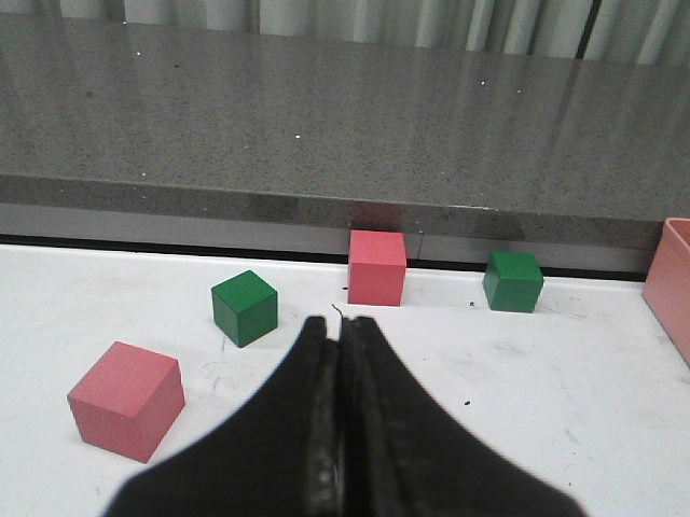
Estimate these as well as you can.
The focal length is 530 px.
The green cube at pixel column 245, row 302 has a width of 2.8 in.
